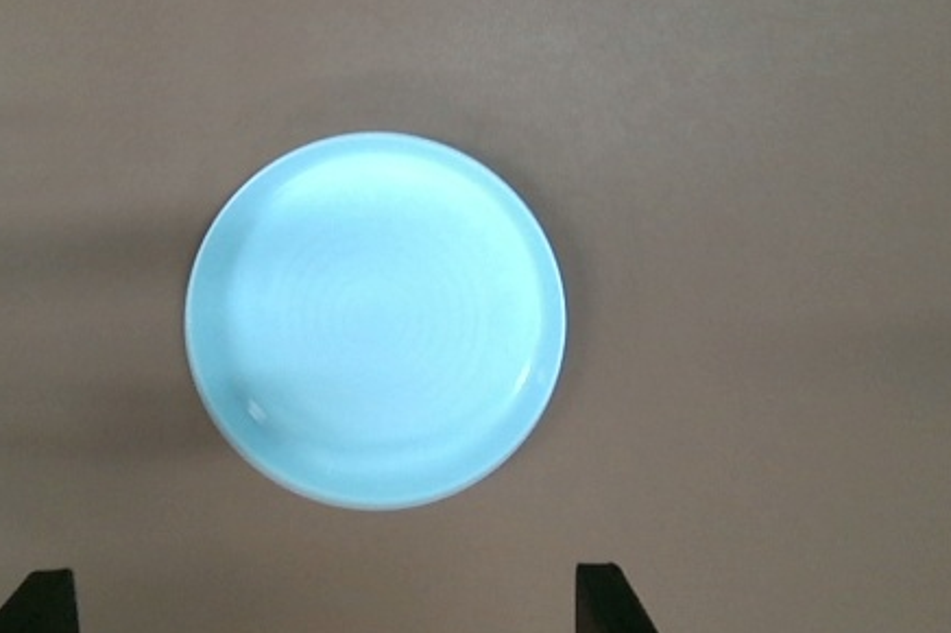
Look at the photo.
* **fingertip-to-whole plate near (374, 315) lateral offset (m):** right 0.009
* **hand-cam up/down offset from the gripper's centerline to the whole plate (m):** up 0.009
